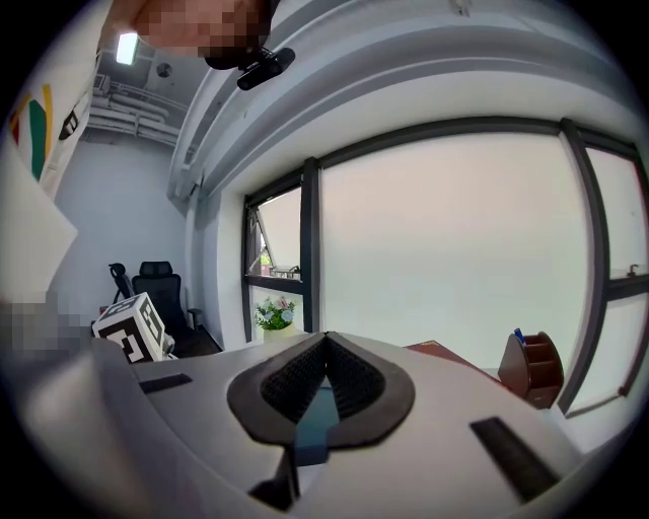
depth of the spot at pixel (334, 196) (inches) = 37.2
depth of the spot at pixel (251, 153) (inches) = 39.2
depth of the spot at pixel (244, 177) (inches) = 44.3
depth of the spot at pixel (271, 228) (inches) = 54.8
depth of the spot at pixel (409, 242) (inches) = 27.3
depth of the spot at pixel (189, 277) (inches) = 57.7
